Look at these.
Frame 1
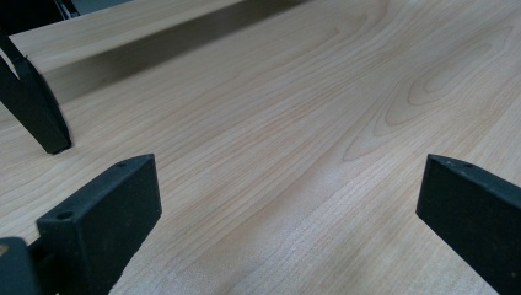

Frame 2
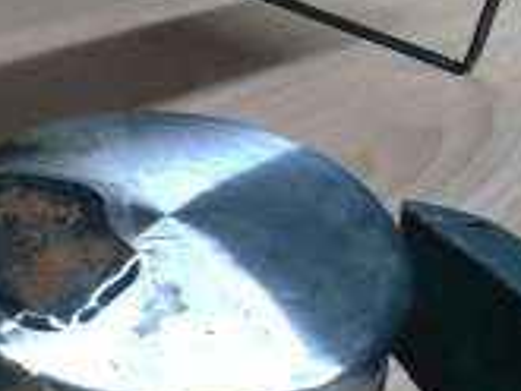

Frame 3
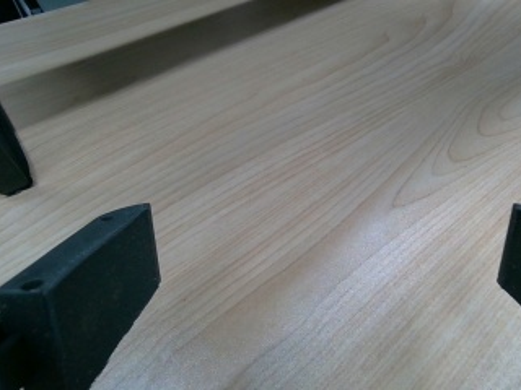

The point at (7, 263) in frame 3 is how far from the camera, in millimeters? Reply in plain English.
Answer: That's 108 millimeters.
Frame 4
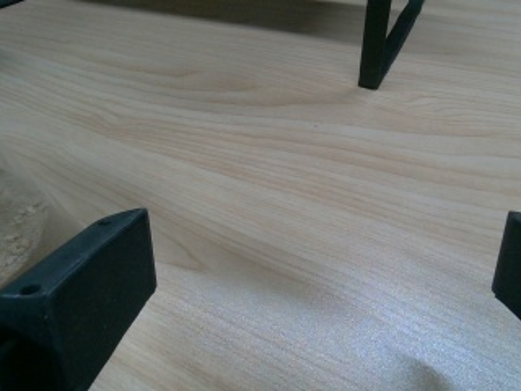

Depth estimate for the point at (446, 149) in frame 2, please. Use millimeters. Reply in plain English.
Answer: About 210 millimeters.
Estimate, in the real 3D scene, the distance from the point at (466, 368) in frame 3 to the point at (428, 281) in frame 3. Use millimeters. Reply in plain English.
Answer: It's about 22 millimeters.
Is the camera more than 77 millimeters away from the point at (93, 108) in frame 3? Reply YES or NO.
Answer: YES
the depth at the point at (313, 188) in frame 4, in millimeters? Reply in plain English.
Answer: 155 millimeters, roughly.
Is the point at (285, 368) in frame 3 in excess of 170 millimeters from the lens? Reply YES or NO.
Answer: NO
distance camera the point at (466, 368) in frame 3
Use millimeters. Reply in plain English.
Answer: The camera is 76 millimeters from the point at (466, 368) in frame 3.
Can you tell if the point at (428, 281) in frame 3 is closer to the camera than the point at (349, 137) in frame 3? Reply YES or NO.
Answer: YES
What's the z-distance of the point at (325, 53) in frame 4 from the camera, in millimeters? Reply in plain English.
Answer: Somewhere near 230 millimeters.
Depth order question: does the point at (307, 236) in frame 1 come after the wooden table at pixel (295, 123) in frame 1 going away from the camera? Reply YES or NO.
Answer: NO
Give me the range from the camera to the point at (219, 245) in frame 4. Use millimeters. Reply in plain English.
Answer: It's about 140 millimeters away.
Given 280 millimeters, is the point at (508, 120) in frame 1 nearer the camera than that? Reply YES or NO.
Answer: YES
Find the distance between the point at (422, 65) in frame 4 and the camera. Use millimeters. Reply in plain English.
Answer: Around 213 millimeters.
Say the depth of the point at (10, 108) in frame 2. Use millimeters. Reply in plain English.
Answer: The depth is 185 millimeters.
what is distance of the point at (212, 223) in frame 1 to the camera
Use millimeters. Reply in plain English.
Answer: It's about 96 millimeters away.
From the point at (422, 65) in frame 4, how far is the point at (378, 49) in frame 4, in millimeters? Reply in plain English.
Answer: Somewhere around 50 millimeters.
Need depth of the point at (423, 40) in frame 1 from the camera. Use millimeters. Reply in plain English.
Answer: Roughly 182 millimeters.
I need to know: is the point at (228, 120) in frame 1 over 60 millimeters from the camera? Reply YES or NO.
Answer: YES
